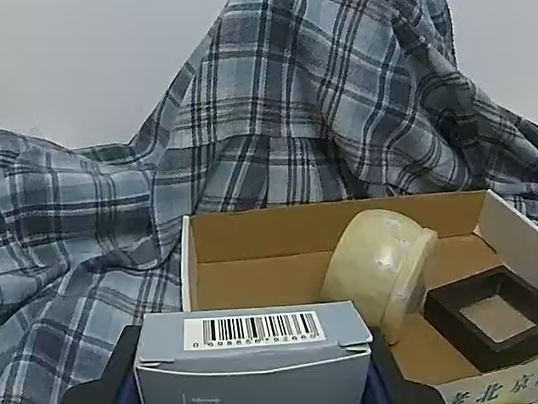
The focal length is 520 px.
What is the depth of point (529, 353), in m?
0.266
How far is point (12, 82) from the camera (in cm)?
46.3
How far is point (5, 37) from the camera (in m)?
0.444
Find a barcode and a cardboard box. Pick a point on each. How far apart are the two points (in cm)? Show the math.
Barcode: at (212, 333), depth ~ 10.5 cm
Cardboard box: at (259, 257), depth ~ 38.1 cm
Gap in the image plane ~ 1.8 cm
Depth gap = 38.1 - 10.5 = 27.6 cm
Straight-line distance = sqrt(gap in the image plane**2 + depth gap**2) = sqrt(1.8**2 + 27.6**2) = 27.7 cm
